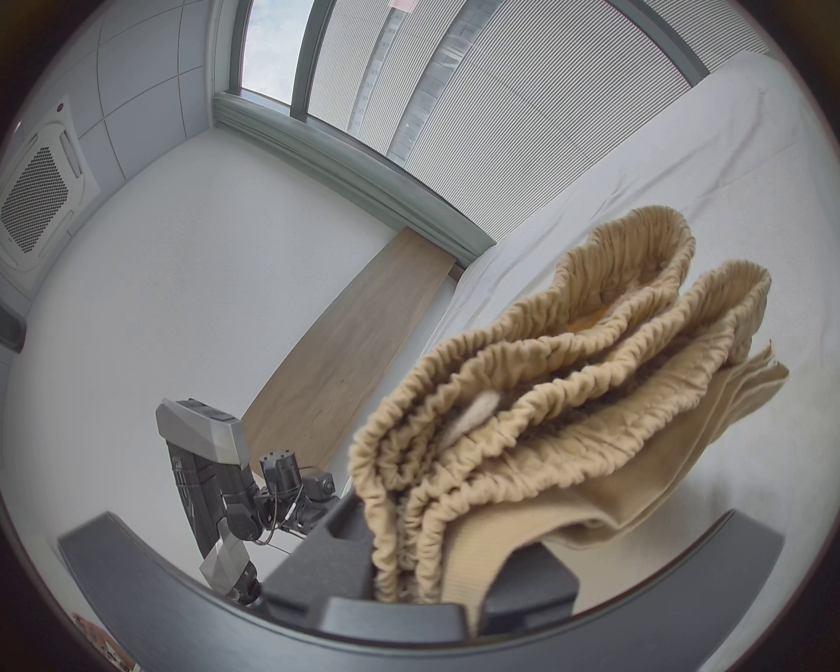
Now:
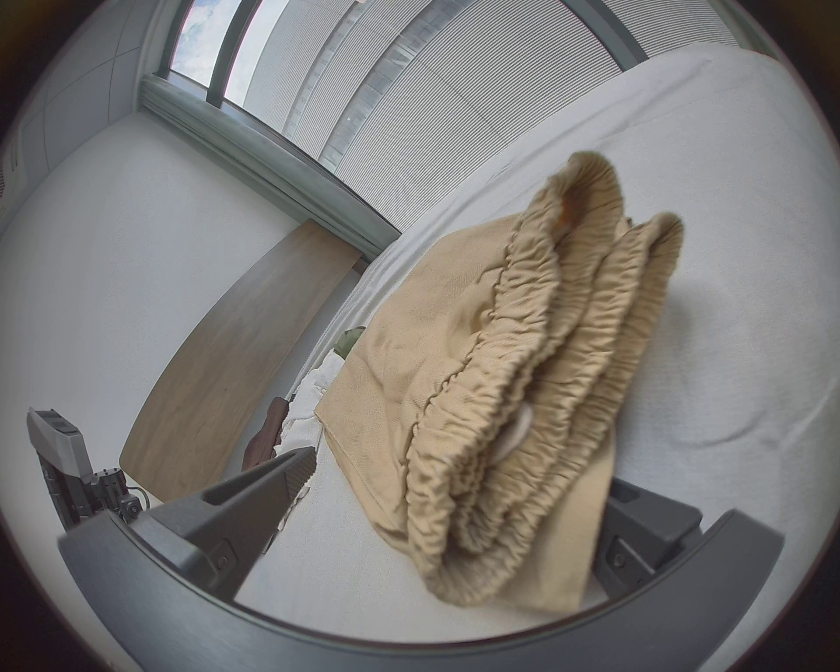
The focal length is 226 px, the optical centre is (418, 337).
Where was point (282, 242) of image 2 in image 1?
[385, 249]
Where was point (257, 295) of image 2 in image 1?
[368, 297]
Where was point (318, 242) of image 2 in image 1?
[416, 249]
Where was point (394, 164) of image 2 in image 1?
[488, 175]
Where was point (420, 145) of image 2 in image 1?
[513, 158]
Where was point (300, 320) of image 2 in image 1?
[408, 320]
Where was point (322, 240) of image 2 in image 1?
[420, 247]
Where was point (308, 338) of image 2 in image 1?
[415, 337]
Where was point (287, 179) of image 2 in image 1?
[386, 190]
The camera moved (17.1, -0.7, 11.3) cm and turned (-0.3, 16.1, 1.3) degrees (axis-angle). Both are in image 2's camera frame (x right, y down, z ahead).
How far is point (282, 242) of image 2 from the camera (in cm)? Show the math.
Same point in image 1: (385, 249)
Lens distortion: too large to triangulate
Depth ≈ 101.4 cm
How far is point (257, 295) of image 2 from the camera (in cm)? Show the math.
Same point in image 1: (368, 297)
Lens distortion: too large to triangulate
Depth ≈ 87.1 cm
